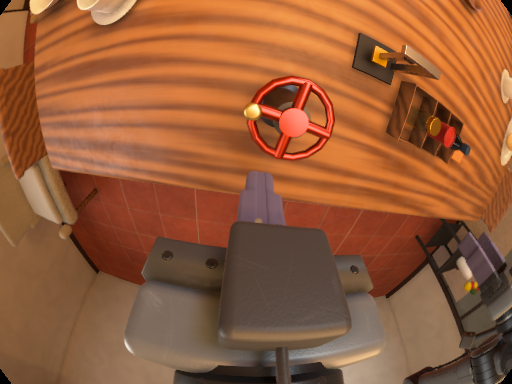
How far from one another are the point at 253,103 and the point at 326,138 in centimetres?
10.6

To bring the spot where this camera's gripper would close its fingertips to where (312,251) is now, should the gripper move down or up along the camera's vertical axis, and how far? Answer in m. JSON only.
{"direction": "down", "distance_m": 0.022}

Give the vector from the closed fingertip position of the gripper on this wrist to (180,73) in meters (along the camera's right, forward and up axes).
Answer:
(-0.143, 0.125, 0.218)

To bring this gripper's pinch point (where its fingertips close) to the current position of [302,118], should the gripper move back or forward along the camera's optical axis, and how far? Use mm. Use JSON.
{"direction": "forward", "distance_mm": 46}

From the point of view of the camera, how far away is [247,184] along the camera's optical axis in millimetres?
134

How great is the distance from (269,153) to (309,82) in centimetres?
10.4

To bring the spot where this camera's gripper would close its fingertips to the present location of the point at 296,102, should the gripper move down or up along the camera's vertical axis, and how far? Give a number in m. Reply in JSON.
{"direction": "up", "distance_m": 0.100}

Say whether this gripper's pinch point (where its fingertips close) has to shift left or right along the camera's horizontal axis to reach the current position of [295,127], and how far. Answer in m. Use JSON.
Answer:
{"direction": "right", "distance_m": 0.046}

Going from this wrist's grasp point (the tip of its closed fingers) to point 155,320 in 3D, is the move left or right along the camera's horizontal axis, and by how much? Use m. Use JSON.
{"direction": "left", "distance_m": 0.032}

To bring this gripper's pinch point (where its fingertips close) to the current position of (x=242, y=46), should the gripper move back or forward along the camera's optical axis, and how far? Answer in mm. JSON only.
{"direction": "forward", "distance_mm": 101}

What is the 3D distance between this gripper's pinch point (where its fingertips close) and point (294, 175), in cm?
27.1

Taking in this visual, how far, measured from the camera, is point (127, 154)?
1.240 feet

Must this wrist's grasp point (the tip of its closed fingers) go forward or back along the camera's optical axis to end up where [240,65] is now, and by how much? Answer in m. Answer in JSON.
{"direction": "forward", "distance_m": 0.122}

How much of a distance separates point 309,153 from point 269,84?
0.103 meters

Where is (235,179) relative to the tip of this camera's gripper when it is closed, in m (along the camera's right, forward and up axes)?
(-0.048, 0.263, 0.023)

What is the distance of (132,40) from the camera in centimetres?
22.7

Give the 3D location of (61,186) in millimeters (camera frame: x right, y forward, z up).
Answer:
(-1482, 873, 42)

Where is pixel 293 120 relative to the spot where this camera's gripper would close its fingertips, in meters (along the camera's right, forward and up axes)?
(0.043, 0.048, 0.079)

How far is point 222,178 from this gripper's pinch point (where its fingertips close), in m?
0.274

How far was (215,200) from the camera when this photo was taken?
143.6 centimetres
